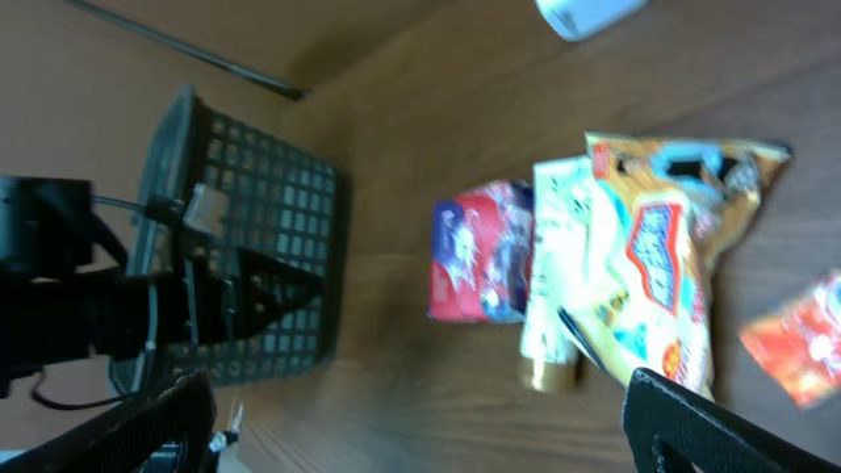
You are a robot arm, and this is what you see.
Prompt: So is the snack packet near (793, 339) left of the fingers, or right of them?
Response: right

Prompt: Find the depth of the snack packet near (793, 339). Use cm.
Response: 26.0

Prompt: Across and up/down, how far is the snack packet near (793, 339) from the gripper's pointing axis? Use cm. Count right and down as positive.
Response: (23.1, 9.6)

